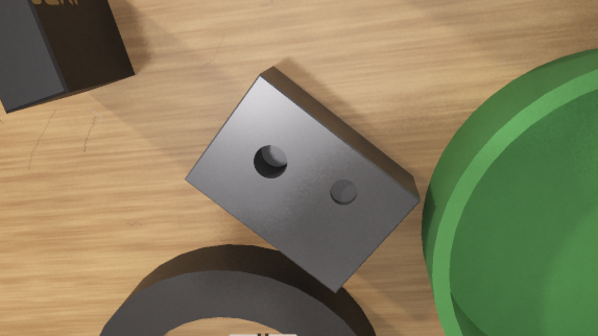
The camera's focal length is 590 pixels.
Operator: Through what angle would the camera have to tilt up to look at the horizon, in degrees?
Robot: roughly 75 degrees
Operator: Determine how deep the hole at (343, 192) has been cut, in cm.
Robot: roughly 0.3 cm
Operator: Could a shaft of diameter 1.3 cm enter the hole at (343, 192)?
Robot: no
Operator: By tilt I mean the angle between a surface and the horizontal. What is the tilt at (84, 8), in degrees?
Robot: roughly 90 degrees
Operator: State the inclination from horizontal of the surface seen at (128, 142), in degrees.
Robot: roughly 0 degrees
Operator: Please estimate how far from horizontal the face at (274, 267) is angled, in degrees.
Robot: roughly 90 degrees
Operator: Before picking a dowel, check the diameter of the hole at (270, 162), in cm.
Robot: roughly 1.0 cm
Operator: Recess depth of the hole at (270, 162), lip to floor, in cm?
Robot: roughly 1.5 cm
